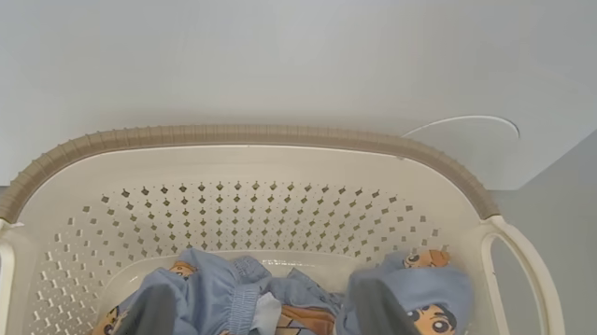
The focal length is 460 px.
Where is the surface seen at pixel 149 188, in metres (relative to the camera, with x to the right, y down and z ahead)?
(-0.095, 0.013, 0.291)

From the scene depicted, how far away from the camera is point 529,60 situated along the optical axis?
0.891ft

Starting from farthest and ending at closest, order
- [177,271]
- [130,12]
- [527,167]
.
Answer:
[527,167], [177,271], [130,12]

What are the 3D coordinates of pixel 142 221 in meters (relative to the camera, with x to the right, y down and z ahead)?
(-0.107, 0.037, 0.311)

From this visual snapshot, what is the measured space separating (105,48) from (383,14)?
135 millimetres

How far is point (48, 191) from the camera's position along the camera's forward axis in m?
0.243

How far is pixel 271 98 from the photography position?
0.275 m

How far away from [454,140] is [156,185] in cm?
21.1

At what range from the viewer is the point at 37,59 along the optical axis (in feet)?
0.748

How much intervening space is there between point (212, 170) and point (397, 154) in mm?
116

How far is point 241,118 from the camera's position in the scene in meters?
0.288

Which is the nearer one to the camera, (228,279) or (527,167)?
(228,279)

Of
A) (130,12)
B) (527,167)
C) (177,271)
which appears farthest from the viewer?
(527,167)

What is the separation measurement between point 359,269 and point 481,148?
13.0 cm

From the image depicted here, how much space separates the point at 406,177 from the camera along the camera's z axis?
301 mm

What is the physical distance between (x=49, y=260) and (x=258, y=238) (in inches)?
5.87

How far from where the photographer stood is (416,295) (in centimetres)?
24.6

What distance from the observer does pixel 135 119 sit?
277mm

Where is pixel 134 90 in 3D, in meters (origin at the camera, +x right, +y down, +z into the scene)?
(-0.090, -0.042, 0.255)

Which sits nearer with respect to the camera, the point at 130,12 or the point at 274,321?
the point at 130,12

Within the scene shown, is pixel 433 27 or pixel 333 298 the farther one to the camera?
pixel 333 298

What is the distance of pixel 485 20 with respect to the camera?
0.789 feet

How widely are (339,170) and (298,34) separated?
99 mm
